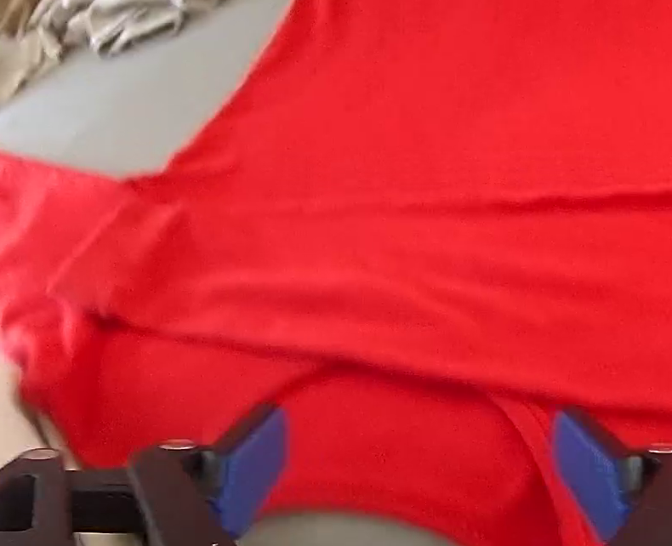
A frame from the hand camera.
the camera and point column 570, row 12 less than 30 centimeters apart?

No.

Is point column 509, row 120 further back in the scene than point column 200, row 458?

Yes.

From point column 570, row 12, how far is point column 351, row 361? Report lengths in cm. Digits only.

32.0

What's the depth of point column 351, row 361 in this frame? Report lengths in cm. Digits only.

25.9

Is it the case that point column 302, row 244 lies farther from the camera than point column 76, row 130?

No.

Looking at this photo, what's the depth of point column 227, row 22? Report lengths in cm. Digits only.

57.1

